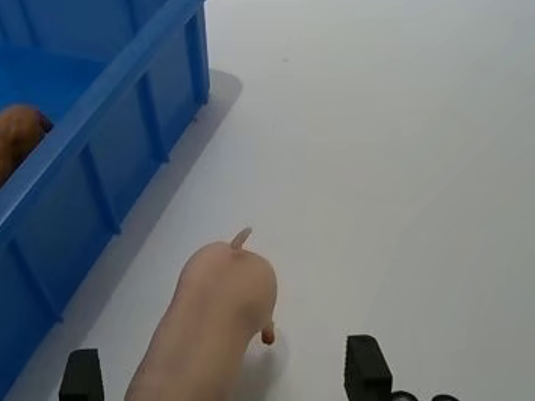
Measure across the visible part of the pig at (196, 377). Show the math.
Actual span ≈ 3.1 cm
Opposite edges: (146, 353), (235, 396)
Span in pixels = √((235 − 146)² + (396 − 353)²) = 99 px
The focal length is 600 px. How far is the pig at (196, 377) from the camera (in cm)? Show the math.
Depth = focal length × actual span ÷ span in pixels = 600 × 3.1 ÷ 99 = 18.8 cm
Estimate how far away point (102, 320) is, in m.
0.239
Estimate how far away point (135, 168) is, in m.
0.267
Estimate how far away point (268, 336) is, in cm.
22.1
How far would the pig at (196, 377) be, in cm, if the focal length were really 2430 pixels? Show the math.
Depth = focal length × actual span ÷ span in pixels = 2430 × 3.1 ÷ 99 = 76.1 cm
